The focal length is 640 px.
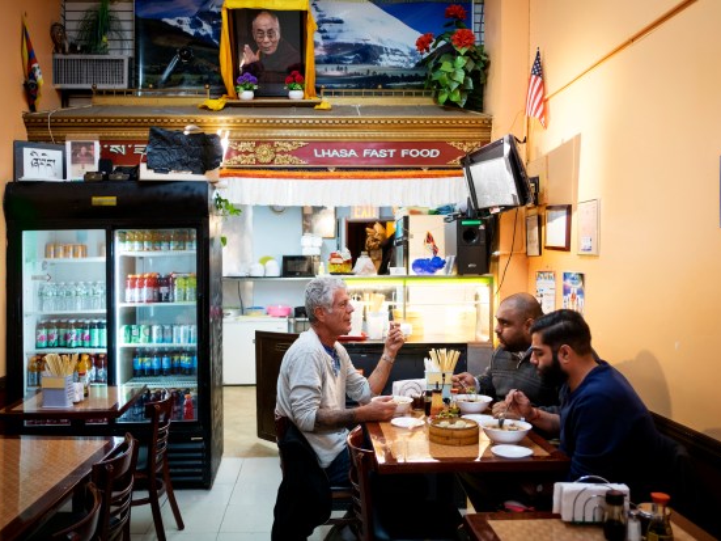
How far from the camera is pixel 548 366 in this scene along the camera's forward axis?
10.0 feet

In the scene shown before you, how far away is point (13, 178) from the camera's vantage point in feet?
18.1

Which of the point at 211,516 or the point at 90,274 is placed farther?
the point at 90,274

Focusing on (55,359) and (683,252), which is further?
(55,359)

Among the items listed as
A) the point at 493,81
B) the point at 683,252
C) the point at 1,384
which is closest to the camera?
the point at 683,252

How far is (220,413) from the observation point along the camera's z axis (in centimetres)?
575

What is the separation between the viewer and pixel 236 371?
30.4ft

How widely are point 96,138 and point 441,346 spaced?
3731mm

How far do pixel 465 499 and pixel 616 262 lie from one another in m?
2.12

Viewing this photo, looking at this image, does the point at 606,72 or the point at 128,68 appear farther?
the point at 128,68

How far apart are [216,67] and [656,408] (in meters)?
5.76

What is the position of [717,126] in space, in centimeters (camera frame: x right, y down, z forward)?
(165, -66, 298)

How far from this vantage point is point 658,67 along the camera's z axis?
353 cm

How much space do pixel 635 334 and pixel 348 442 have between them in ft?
6.31

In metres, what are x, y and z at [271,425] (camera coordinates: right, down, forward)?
(-0.82, 1.43, 5.90)

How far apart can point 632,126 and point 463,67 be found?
2.93 m

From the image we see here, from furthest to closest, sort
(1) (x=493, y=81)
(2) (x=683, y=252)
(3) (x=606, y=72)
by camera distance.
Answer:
(1) (x=493, y=81)
(3) (x=606, y=72)
(2) (x=683, y=252)

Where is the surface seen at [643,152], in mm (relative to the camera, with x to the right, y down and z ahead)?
(1621, -676, 3699)

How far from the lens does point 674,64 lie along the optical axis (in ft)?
11.0

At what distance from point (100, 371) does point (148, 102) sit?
298 centimetres

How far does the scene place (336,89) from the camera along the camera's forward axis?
23.6 feet

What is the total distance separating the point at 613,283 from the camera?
408cm

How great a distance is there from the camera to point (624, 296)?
12.8 feet
